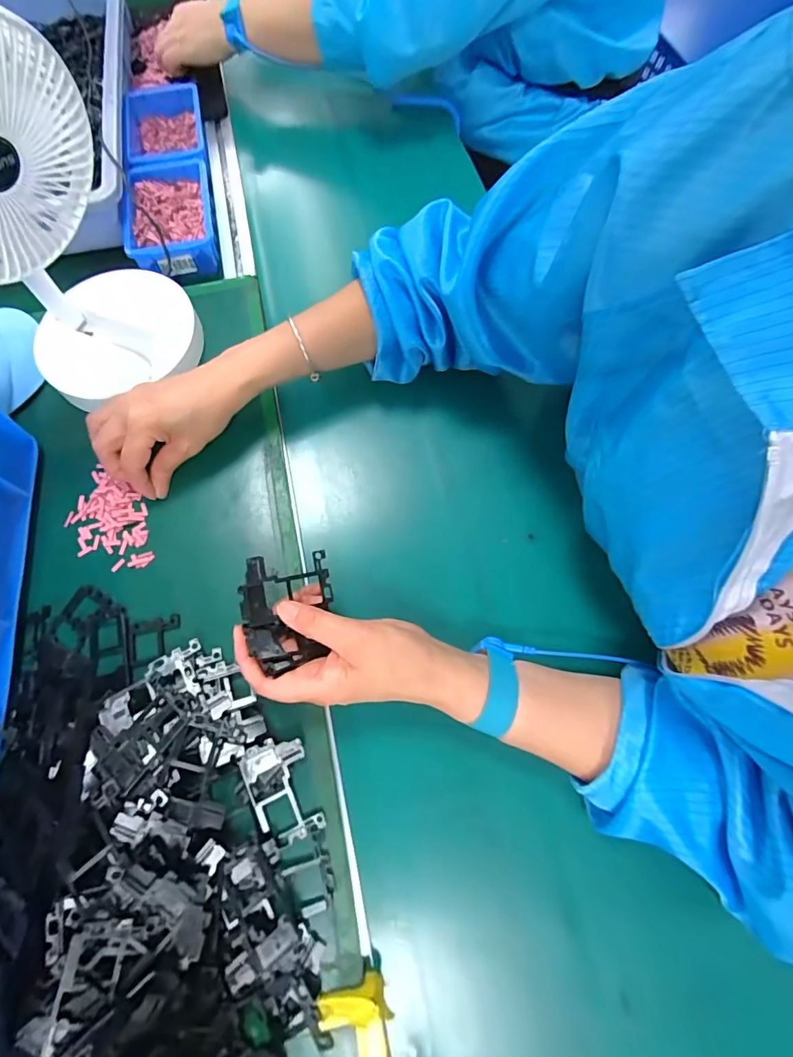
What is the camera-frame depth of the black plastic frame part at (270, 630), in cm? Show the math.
Edge pixels: (263, 558), (263, 672)
Physical span parallel to the image plane ≈ 8.1 cm
Span in the image = 672 − 558 = 114 px
Focal length ≈ 460 px
Depth = focal length × physical span / span in the image = 460 × 8.1 / 114 = 32.7 cm
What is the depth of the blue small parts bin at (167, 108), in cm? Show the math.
Edge pixels: (166, 84), (165, 162)
Physical span parallel to the image plane ≈ 10.1 cm
Span in the image = √((166 − 165)² + (162 − 84)²) = 78 px
Depth = focal length × physical span / span in the image = 460 × 10.1 / 78 = 59.6 cm
